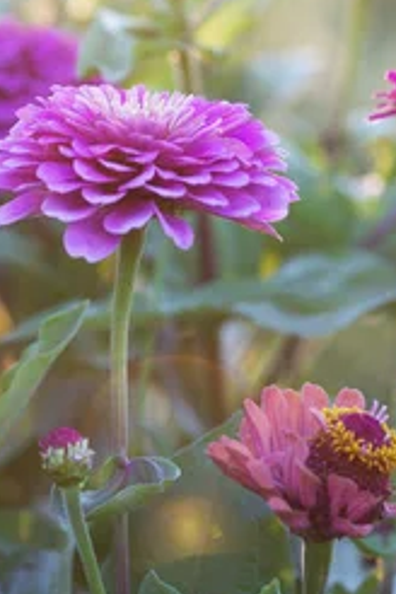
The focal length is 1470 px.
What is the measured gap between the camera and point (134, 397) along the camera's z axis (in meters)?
0.79

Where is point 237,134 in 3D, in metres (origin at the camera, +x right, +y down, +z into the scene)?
(0.01, -0.05, 0.47)

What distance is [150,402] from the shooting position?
0.87 metres

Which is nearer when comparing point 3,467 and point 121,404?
point 121,404

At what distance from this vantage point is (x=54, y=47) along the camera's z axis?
2.36 feet

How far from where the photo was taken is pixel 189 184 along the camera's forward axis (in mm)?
432

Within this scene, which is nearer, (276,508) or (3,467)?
(276,508)

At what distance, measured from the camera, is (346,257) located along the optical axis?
787 mm

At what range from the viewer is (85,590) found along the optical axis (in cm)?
60

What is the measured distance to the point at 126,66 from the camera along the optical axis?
2.11ft

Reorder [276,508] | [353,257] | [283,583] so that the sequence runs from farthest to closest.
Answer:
[353,257] > [283,583] > [276,508]

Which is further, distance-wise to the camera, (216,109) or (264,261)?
(264,261)

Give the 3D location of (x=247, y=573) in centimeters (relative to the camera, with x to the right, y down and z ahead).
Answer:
(2, 10, 54)

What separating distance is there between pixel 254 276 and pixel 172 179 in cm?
45

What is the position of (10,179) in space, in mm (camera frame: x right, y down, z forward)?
(-57, -36, 446)

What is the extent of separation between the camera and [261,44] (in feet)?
4.07

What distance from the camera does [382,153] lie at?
0.99m

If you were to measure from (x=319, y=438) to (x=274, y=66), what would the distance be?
1.93 feet

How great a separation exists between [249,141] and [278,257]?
441 mm

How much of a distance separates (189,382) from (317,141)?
239 millimetres

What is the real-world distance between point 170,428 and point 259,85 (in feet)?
0.89

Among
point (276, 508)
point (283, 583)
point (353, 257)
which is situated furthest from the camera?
point (353, 257)

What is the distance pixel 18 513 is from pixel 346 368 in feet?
0.62
